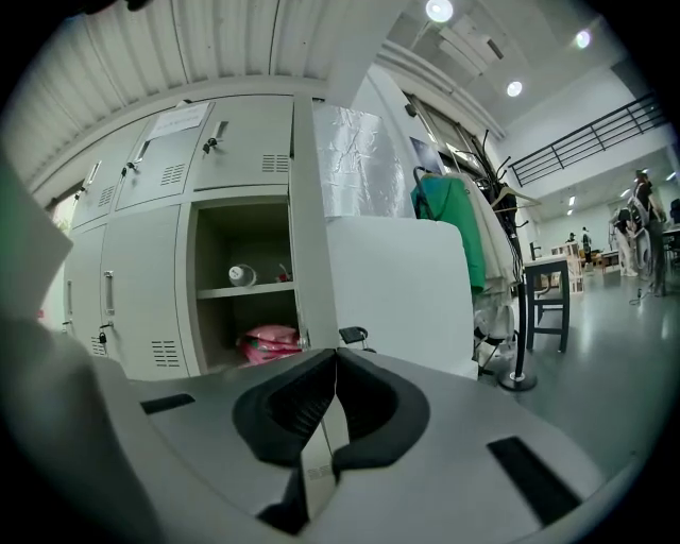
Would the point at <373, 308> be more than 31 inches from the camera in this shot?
No
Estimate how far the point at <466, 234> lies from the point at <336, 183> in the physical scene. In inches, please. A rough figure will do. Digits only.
27
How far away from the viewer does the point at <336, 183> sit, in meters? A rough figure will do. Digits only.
0.50
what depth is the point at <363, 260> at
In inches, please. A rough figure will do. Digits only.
14
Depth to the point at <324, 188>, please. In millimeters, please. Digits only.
489
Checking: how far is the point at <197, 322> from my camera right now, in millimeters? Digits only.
279
